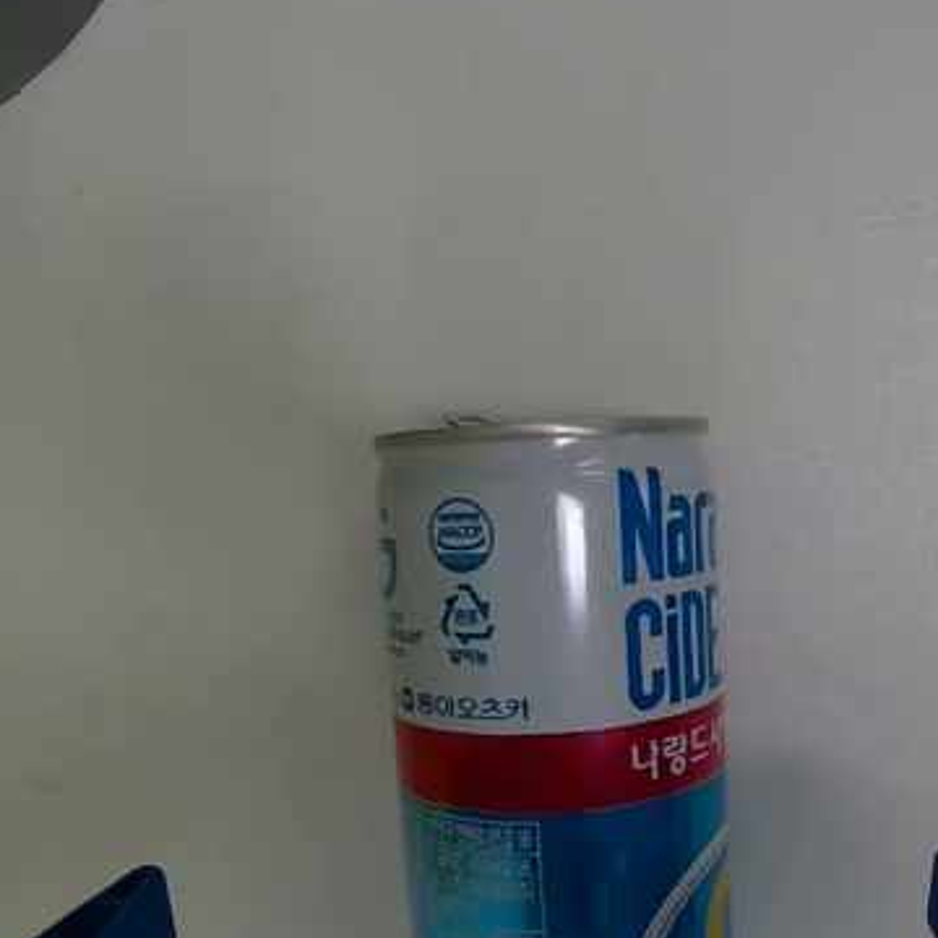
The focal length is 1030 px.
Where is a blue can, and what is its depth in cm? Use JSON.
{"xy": [566, 853], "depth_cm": 14.1}
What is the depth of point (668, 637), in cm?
14.3
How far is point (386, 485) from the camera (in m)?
0.145
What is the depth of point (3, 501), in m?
0.203
